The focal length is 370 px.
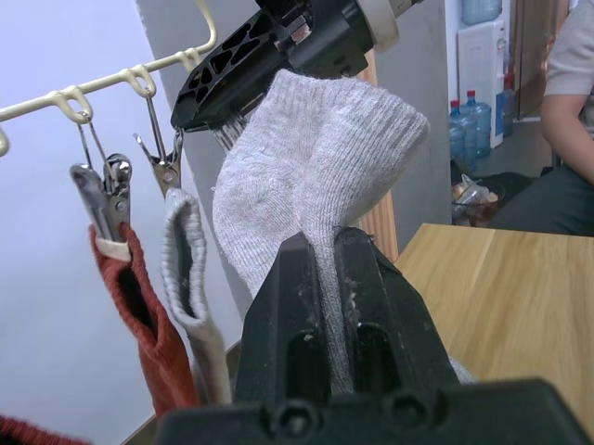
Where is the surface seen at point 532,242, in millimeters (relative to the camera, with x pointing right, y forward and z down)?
(291, 444, 27)

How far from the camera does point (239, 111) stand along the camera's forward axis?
0.609 feet

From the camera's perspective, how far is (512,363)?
0.984 feet

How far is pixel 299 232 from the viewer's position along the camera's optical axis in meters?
0.105

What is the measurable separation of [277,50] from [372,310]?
0.456ft

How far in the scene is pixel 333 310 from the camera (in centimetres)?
8.3

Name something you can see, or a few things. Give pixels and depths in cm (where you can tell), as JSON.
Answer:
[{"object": "light grey sock", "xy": [186, 277]}, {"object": "seated person", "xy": [566, 111], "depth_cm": 82.8}]

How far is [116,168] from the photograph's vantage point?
0.195 metres

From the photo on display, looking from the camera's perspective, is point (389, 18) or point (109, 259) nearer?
point (389, 18)

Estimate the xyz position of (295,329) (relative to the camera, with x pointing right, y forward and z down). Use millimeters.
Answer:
(0, 65, 19)

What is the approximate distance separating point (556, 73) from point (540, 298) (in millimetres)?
725

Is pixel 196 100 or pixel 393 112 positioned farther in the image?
pixel 196 100

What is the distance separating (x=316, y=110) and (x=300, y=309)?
0.065 meters

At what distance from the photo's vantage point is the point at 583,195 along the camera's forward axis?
815mm

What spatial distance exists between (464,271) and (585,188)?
0.623m

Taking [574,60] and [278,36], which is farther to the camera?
[574,60]

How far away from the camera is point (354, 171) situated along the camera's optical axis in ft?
0.315

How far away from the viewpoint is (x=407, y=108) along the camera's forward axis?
94mm
